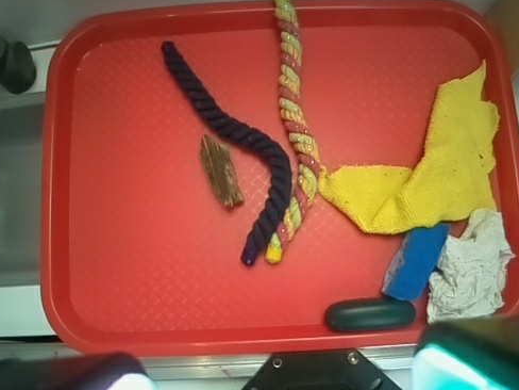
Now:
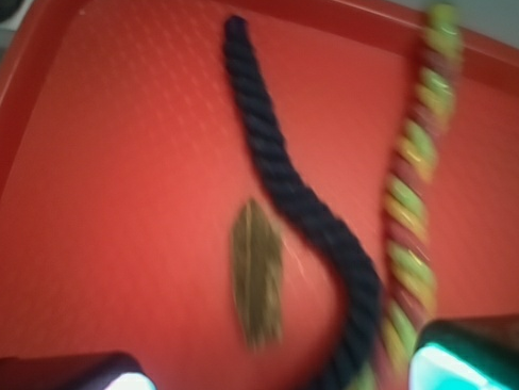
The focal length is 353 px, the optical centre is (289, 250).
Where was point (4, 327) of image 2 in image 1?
[93, 246]
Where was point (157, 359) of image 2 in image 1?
[181, 234]
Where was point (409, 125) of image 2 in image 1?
[282, 66]
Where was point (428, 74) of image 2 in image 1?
[283, 34]
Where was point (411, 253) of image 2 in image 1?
[301, 134]
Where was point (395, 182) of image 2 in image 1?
[281, 100]
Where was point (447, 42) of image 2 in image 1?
[285, 12]
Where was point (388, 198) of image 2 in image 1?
[281, 110]
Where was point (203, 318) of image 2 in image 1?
[199, 205]
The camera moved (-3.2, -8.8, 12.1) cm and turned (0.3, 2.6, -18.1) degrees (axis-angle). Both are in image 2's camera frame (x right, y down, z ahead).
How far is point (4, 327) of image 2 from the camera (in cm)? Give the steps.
Same point in image 1: (93, 246)
Lens distortion: too large to triangulate
Depth by eye ≈ 15.0 cm
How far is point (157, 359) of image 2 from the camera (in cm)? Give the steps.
Same point in image 1: (181, 234)
Lens distortion: small
Without the rotation = (181, 234) rotated by (-0.3, -2.6, 18.1) degrees = (174, 200)
Shift in y = 200 - 359 = -159 px
Pixels from centre = 200 - 250 = -50 px
Depth = (focal length × move down - pixels from centre × move ahead) / shift = (353 × (-8.8) - (-50) × 12.1) / (-159) = (-3106.4 - (-605)) / (-159) = -2501.4 / (-159) = 15.7 cm
